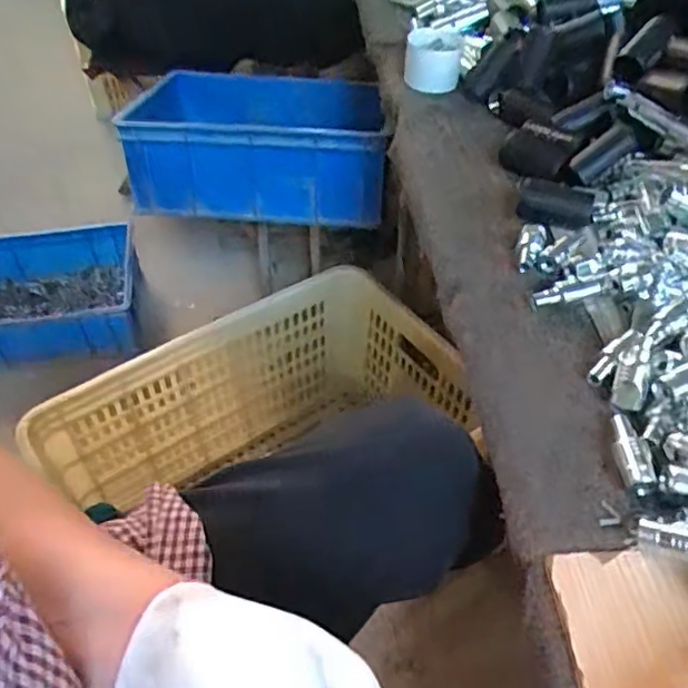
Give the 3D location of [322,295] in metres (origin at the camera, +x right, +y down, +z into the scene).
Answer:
(-0.033, -0.073, 0.967)

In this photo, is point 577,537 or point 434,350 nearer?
point 577,537

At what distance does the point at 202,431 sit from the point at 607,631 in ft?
2.474

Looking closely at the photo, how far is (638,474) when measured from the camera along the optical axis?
387 mm

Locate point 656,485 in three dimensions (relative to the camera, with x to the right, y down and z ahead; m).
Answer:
(0.190, 0.086, 0.390)

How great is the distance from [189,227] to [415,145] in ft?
2.521

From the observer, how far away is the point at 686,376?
1.360 feet

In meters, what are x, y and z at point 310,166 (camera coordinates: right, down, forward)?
(-0.047, -0.247, 0.894)

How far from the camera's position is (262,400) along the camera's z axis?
104.9cm

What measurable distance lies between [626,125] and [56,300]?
1.058 meters

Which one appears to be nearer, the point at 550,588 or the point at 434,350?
the point at 550,588

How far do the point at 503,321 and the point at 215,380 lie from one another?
538 mm

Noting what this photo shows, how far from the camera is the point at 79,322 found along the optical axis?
1.097 metres

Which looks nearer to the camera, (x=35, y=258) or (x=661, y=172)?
(x=661, y=172)

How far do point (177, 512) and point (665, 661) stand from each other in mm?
293

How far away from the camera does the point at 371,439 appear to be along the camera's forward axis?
1.344 ft

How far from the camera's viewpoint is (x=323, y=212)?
0.942 meters

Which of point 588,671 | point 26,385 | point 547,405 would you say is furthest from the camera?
point 26,385

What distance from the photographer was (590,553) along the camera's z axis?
36.7cm

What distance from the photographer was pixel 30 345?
112.0cm

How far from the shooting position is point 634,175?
23.49 inches

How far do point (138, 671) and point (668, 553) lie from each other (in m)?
0.282

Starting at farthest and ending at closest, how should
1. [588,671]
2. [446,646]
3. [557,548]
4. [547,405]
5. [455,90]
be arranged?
[446,646] > [455,90] > [547,405] > [557,548] > [588,671]
